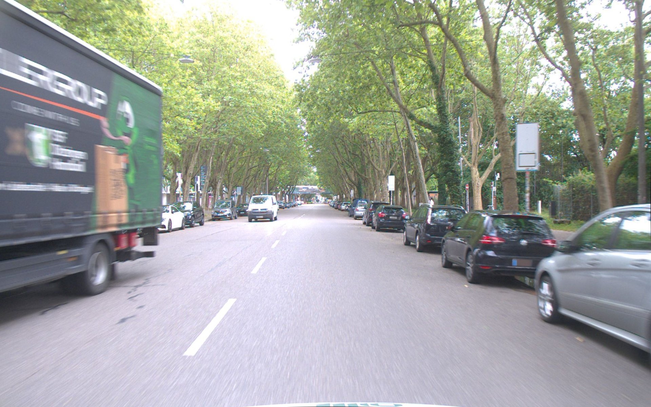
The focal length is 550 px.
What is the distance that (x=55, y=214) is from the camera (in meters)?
7.42

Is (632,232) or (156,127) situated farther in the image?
(156,127)

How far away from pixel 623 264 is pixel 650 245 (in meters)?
0.42

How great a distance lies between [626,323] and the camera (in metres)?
5.80

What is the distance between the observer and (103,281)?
9207 millimetres

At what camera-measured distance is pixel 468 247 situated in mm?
11570

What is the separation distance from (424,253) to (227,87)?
29636mm

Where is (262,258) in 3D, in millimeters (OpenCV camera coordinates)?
(-1757, 1449, 14149)

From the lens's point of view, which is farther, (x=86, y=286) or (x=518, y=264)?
(x=518, y=264)

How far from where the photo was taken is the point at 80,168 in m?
8.21

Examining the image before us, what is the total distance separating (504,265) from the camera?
10.5 m

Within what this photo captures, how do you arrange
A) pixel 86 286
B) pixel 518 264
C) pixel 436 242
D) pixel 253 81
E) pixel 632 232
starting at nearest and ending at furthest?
1. pixel 632 232
2. pixel 86 286
3. pixel 518 264
4. pixel 436 242
5. pixel 253 81

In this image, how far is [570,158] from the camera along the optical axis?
49.7m

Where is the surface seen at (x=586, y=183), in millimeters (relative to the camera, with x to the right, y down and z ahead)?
(14828, -906, 31709)

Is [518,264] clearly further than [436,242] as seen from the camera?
No

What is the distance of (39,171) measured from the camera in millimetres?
7114

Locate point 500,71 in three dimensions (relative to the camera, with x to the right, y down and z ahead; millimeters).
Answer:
(5955, -4309, 19180)

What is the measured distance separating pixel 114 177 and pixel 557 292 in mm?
7265

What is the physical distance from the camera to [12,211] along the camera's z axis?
648cm

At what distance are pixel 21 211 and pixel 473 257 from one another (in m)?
8.10

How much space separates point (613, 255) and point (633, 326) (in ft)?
2.49

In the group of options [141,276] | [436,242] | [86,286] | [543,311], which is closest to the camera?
[543,311]

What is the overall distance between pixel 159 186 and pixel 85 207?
3.31 metres
